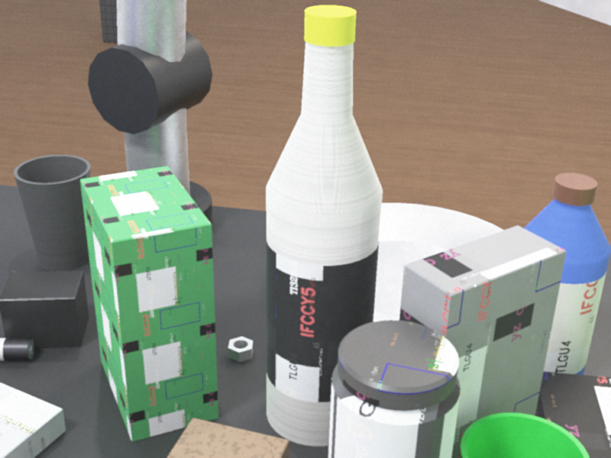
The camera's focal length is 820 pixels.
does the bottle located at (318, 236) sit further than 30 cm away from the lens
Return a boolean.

true

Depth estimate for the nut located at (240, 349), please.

67.4 cm

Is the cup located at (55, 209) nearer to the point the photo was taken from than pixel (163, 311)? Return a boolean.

false

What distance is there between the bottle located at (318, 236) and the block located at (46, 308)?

27.6 cm

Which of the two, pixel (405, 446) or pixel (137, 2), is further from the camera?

pixel (137, 2)

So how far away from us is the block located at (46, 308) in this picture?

66.8 cm

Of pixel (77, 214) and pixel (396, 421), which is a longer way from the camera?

pixel (77, 214)

